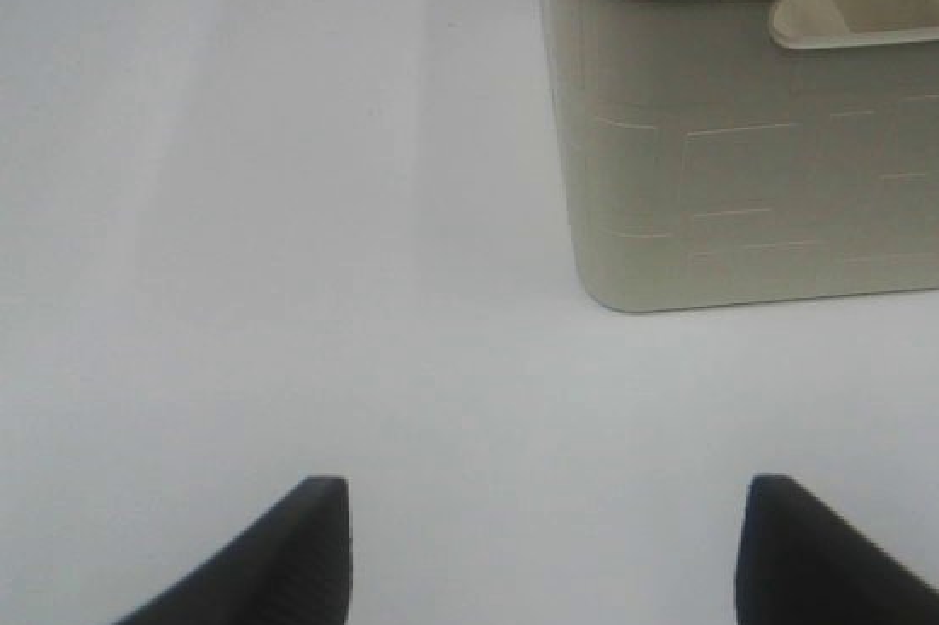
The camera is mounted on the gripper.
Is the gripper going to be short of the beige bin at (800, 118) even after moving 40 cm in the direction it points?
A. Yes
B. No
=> B
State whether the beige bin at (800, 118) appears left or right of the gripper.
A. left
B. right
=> B
